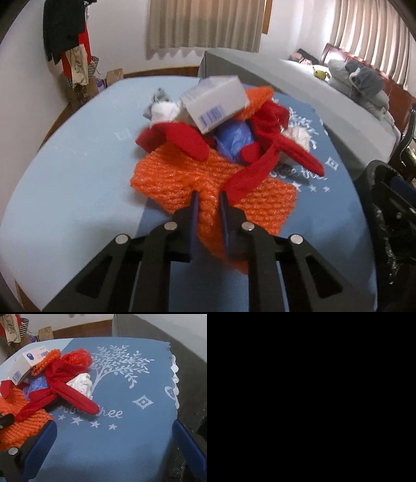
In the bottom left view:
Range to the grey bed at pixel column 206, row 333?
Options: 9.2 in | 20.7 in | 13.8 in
20.7 in

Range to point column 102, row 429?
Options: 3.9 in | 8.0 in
8.0 in

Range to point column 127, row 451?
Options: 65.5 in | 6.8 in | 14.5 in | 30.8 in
6.8 in

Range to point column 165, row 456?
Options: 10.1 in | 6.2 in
6.2 in

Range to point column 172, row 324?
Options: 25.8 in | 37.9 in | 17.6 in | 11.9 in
25.8 in

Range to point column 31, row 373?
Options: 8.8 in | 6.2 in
8.8 in

